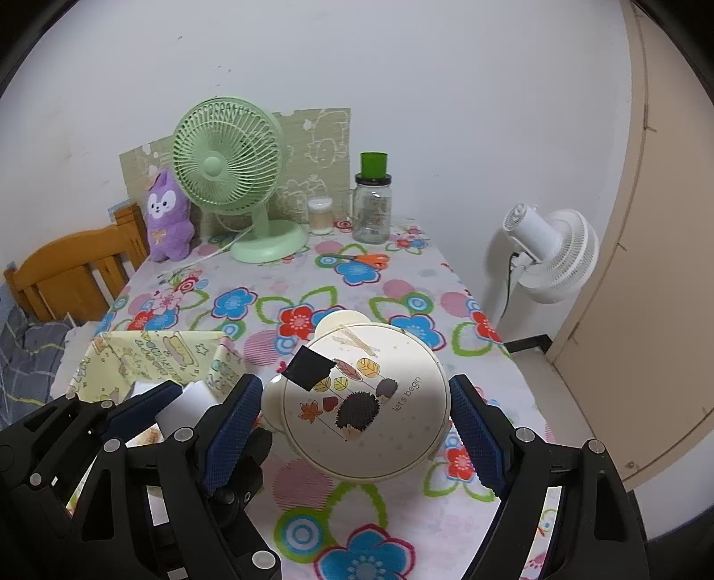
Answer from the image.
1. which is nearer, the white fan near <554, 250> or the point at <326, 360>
The point at <326, 360>
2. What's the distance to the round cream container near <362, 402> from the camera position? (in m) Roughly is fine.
0.11 m
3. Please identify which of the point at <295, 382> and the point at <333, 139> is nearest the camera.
The point at <295, 382>
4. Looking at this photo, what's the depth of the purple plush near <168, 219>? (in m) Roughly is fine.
0.49 m
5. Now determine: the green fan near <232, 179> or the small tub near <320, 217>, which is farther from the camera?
The small tub
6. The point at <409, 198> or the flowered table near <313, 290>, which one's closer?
The flowered table near <313, 290>
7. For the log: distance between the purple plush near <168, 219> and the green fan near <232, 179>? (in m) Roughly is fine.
0.25 m
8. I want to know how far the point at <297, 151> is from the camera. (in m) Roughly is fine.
0.55 m
